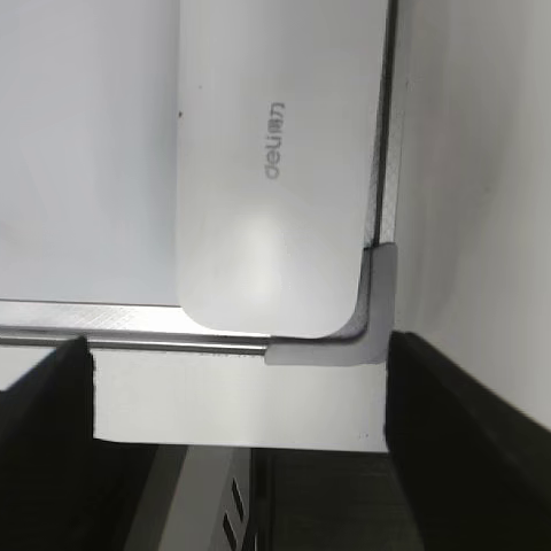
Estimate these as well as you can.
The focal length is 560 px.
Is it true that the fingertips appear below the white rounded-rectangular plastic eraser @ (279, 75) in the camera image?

Yes.

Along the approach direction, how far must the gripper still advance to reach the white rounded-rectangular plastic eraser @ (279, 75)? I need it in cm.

9.9 centimeters ahead.

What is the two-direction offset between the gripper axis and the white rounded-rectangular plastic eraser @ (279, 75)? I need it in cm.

To line the gripper up with the white rounded-rectangular plastic eraser @ (279, 75) in its own frame, it should move 1.6 centimeters right and 4.9 centimeters up.

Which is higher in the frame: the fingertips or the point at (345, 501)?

The fingertips are higher in the frame.

